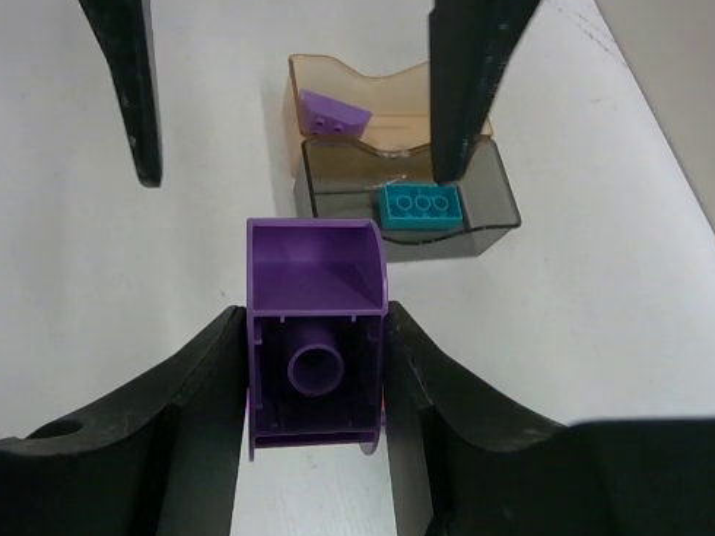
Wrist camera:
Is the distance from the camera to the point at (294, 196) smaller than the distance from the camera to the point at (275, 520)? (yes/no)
No.

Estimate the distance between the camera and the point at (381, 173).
483 millimetres.

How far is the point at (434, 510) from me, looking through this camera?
69 millimetres.

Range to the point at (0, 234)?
396 millimetres.

